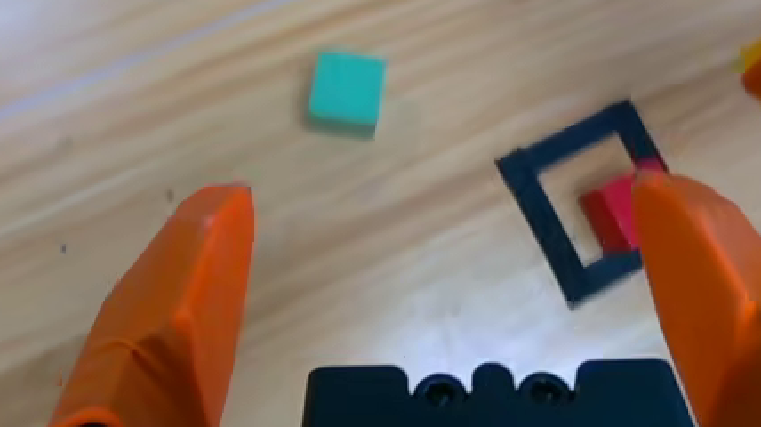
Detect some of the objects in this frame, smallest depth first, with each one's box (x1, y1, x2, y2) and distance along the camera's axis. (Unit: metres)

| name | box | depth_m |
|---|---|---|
| green cube | [308, 52, 386, 137] | 0.402 |
| red cube | [580, 160, 665, 254] | 0.421 |
| black square frame | [496, 100, 667, 308] | 0.444 |

